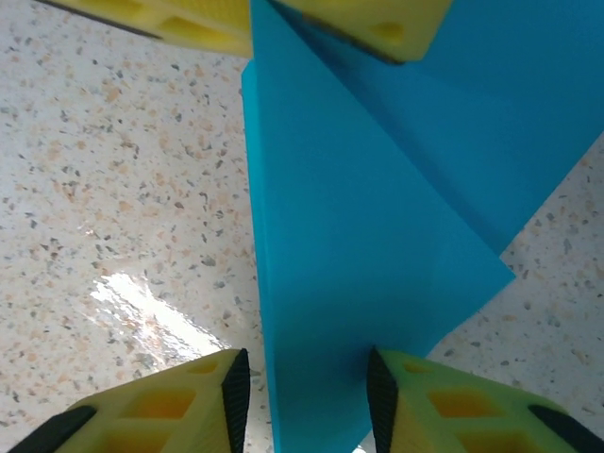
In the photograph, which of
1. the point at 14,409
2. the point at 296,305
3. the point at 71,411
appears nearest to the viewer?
the point at 71,411

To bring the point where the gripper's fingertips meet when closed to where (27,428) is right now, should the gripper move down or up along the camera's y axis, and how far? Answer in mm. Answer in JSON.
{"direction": "down", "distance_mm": 32}

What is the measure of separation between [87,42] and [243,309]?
10.4 cm

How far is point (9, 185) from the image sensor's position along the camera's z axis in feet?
0.412

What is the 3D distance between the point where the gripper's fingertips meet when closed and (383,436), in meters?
0.023

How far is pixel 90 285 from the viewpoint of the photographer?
0.122 meters

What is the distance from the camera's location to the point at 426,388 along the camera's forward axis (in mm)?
70

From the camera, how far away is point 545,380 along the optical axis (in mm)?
108

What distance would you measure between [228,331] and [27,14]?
0.423 feet

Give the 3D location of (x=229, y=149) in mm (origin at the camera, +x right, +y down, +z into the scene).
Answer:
(-24, -26, 119)

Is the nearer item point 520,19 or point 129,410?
point 129,410

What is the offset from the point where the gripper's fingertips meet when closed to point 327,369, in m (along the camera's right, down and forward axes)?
(0.006, 0.006, 0.014)

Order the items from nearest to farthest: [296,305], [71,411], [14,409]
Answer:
[71,411] < [296,305] < [14,409]

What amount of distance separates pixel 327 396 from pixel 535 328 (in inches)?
2.57

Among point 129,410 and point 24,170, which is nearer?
point 129,410

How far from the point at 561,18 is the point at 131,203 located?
14.2cm

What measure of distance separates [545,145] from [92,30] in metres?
0.150

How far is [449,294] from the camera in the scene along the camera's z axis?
10.8 centimetres

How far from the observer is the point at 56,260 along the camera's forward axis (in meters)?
0.123

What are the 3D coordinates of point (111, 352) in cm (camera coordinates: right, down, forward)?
(-6.3, 4.0, 12.0)

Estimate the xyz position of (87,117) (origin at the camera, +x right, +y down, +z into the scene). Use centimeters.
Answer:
(-7.3, -3.8, 12.4)

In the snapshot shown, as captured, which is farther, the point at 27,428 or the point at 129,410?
the point at 27,428

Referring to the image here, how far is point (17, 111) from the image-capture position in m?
0.126

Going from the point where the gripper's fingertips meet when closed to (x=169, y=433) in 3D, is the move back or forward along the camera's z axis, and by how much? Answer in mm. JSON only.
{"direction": "back", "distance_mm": 36}

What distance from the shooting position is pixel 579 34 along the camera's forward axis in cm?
10.6

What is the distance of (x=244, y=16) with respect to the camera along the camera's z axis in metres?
0.053

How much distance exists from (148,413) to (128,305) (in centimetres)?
5.8
